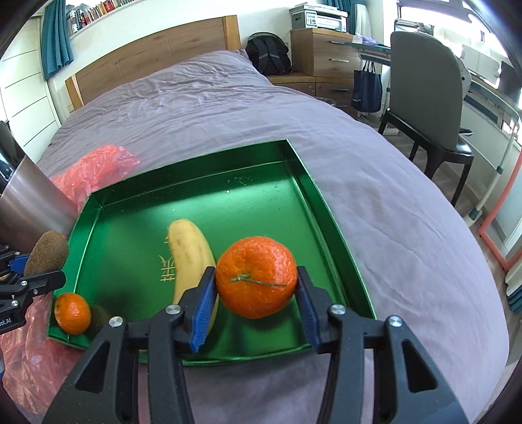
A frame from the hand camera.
In the image, the green tray at (108, 225) is, relative to the larger mandarin, on the left.
Judged by distance to the camera, the yellow banana versus the green tray at (108, 225) is closer.
Pushing the green tray at (108, 225) to the larger mandarin moves it, in depth from the camera, closer
In this picture, the green tray at (108, 225) is positioned, with respect to the yellow banana, to the left.
